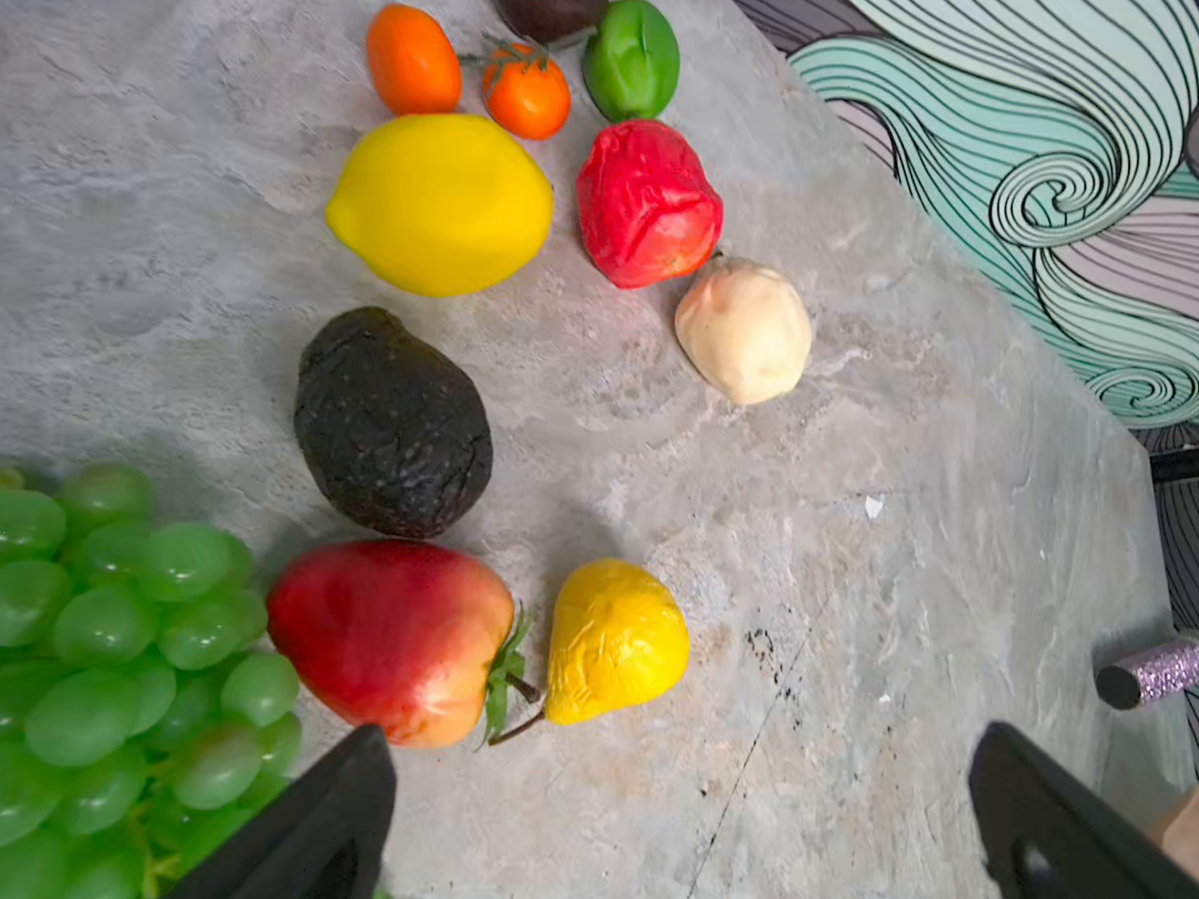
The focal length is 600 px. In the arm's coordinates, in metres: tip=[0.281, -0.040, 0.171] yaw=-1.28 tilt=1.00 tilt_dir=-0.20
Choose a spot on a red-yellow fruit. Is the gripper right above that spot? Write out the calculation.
Red-yellow fruit: at (393, 638)
Going straight down, the gripper lands at: (448, 707)
Offset right in the picture ≈ -0.017 m
Offset up in the picture ≈ 0.019 m
Picture right, in the arm's axes = (cos(yaw), sin(yaw)) = (cos(-1.28), sin(-1.28)) = (0.287, -0.958)
Picture up, in the arm's axes = (-sin(yaw), cos(yaw)) = (0.958, 0.287)
Move = offset right × picture right + offset up × picture up = -0.017 × (0.287, -0.958) + 0.019 × (0.958, 0.287) = (0.013, 0.022) m
New position = tip + move = (0.281, -0.040) + (0.013, 0.022) = (0.294, -0.018) m
Distance to move = √(0.013² + 0.022²) = 0.026 m
Lined up (within 0.02 m)? 0.026 ≥ 0.02, so no
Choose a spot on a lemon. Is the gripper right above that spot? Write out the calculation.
Lemon: at (440, 202)
Going straight down, the gripper lands at: (448, 707)
Offset right in the picture ≈ -0.026 m
Offset up in the picture ≈ 0.155 m
Picture right, in the arm's axes = (cos(yaw), sin(yaw)) = (cos(-1.28), sin(-1.28)) = (0.287, -0.958)
Picture up, in the arm's axes = (-sin(yaw), cos(yaw)) = (0.958, 0.287)
Move = offset right × picture right + offset up × picture up = -0.026 × (0.287, -0.958) + 0.155 × (0.958, 0.287) = (0.141, 0.069) m
New position = tip + move = (0.281, -0.040) + (0.141, 0.069) = (0.422, 0.029) m
Distance to move = √(0.141² + 0.069²) = 0.157 m
Lined up (within 0.02 m)? 0.157 ≥ 0.02, so no
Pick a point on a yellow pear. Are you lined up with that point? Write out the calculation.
Yellow pear: at (616, 642)
Going straight down, the gripper lands at: (448, 707)
Offset right in the picture ≈ 0.060 m
Offset up in the picture ≈ 0.018 m
Picture right, in the arm's axes = (cos(yaw), sin(yaw)) = (cos(-1.28), sin(-1.28)) = (0.287, -0.958)
Picture up, in the arm's axes = (-sin(yaw), cos(yaw)) = (0.958, 0.287)
Move = offset right × picture right + offset up × picture up = 0.060 × (0.287, -0.958) + 0.018 × (0.958, 0.287) = (0.034, -0.052) m
New position = tip + move = (0.281, -0.040) + (0.034, -0.052) = (0.315, -0.092) m
Distance to move = √(0.034² + (-0.052)²) = 0.062 m
Lined up (within 0.02 m)? 0.062 ≥ 0.02, so no
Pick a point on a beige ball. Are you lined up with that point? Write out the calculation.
Beige ball: at (744, 332)
Going straight down, the gripper lands at: (448, 707)
Offset right in the picture ≈ 0.122 m
Offset up in the picture ≈ 0.152 m
Picture right, in the arm's axes = (cos(yaw), sin(yaw)) = (cos(-1.28), sin(-1.28)) = (0.287, -0.958)
Picture up, in the arm's axes = (-sin(yaw), cos(yaw)) = (0.958, 0.287)
Move = offset right × picture right + offset up × picture up = 0.122 × (0.287, -0.958) + 0.152 × (0.958, 0.287) = (0.181, -0.073) m
New position = tip + move = (0.281, -0.040) + (0.181, -0.073) = (0.462, -0.113) m
Distance to move = √(0.181² + (-0.073)²) = 0.195 m
Lined up (within 0.02 m)? 0.195 ≥ 0.02, so no
